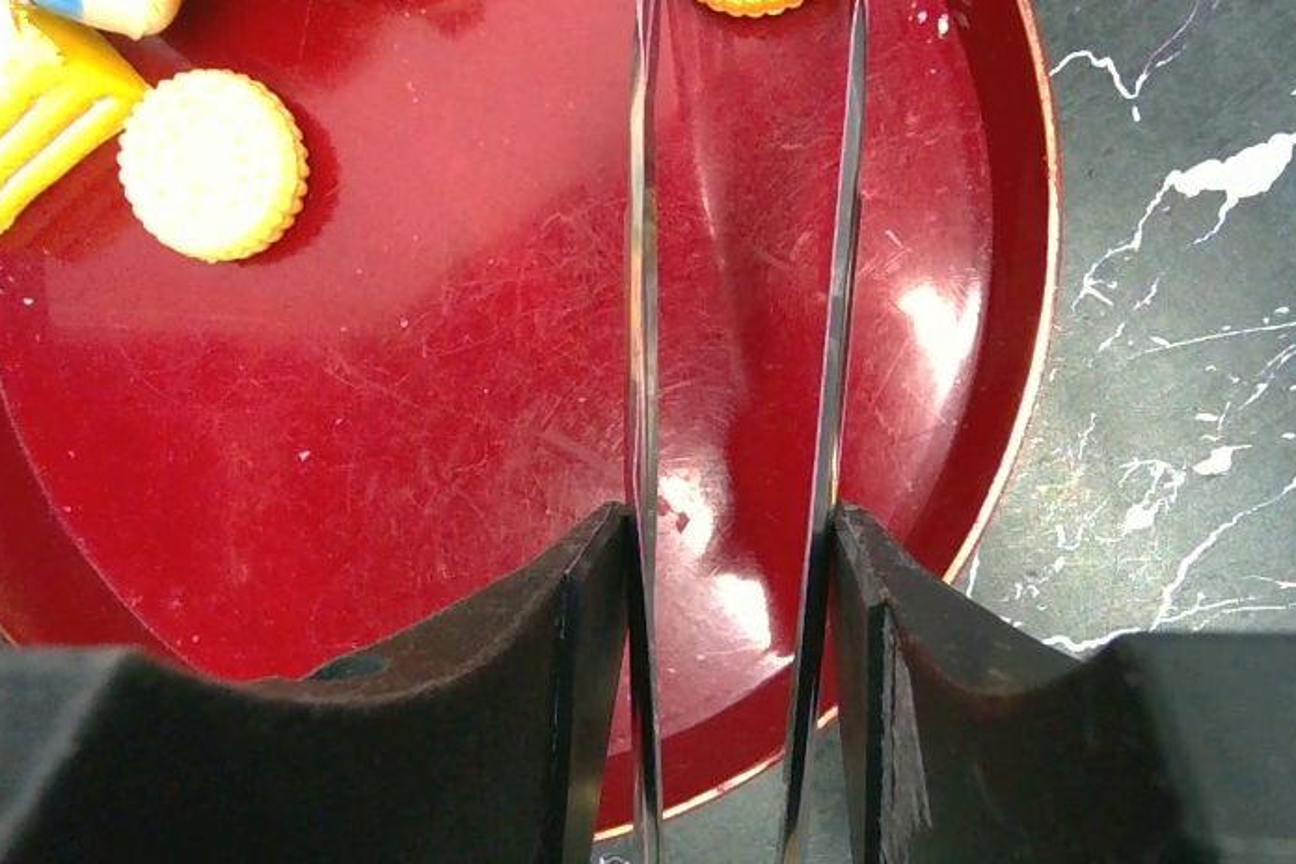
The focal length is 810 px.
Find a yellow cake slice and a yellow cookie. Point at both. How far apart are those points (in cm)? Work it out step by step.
Yellow cake slice: pixel (64, 90), depth ≈ 19.7 cm
Yellow cookie: pixel (213, 157), depth ≈ 20.1 cm
Offset across the image ≈ 3.7 cm
Depth offset = 20.1 − 19.7 = 0.4 cm
Total distance = √(offset across the image² + depth offset²) = √(3.7² + 0.4²) = 3.7 cm
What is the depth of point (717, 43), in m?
0.195
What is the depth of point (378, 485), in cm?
21.7
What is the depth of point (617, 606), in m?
0.127
